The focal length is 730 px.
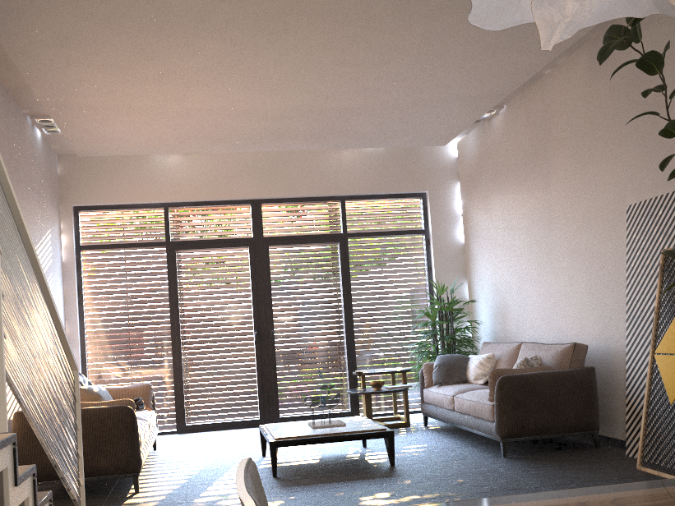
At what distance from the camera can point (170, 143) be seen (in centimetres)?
836

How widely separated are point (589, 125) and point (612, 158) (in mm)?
486

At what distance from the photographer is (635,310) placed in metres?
5.87

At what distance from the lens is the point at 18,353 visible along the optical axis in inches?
104

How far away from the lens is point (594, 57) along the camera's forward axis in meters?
6.54

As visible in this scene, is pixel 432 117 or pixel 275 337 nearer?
pixel 432 117

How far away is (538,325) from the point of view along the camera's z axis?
7.72 m

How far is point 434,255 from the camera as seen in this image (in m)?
9.66

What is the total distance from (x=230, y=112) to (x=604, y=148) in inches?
140

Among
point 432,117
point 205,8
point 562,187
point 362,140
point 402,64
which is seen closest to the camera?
point 205,8

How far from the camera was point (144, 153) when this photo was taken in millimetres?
8698

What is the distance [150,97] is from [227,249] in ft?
9.66

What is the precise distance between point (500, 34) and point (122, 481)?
481 cm

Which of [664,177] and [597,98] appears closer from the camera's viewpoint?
[664,177]

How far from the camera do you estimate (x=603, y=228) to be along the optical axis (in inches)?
255

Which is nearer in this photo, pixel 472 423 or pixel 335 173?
pixel 472 423

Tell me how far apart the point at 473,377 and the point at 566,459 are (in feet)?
6.28

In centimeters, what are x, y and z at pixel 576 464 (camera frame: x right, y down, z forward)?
(185, 164, 562)

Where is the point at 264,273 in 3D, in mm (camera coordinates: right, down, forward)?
(-941, 260, 9316)

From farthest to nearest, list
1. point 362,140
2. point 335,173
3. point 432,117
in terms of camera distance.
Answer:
point 335,173 → point 362,140 → point 432,117

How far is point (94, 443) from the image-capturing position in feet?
17.9

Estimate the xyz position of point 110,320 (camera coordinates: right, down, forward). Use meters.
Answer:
(-2.84, 0.85, 8.97)

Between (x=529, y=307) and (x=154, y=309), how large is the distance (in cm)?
454
